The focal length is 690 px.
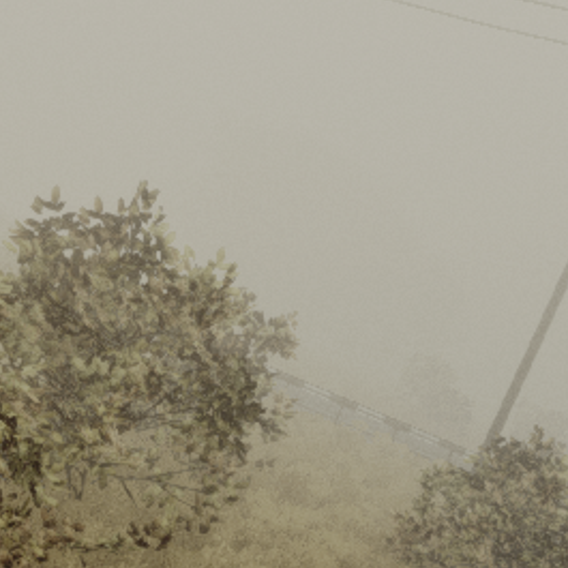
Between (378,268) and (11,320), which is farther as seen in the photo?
(378,268)

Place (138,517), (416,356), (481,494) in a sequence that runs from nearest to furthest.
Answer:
1. (138,517)
2. (481,494)
3. (416,356)

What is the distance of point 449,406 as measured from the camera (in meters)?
34.4

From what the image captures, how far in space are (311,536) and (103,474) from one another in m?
3.92

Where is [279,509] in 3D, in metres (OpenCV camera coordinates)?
(-0.06, 3.49, 10.25)

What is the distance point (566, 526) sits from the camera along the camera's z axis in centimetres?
917

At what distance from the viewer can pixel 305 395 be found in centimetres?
2538

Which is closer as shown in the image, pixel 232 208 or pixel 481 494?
pixel 481 494

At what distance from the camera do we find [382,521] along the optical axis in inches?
495

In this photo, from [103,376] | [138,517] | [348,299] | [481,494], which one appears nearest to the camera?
[103,376]

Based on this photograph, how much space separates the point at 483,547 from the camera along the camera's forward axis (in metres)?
9.42

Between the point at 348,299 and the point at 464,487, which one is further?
the point at 348,299

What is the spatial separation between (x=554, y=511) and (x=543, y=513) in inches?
5.9

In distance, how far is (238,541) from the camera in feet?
30.4

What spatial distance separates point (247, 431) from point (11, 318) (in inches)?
181
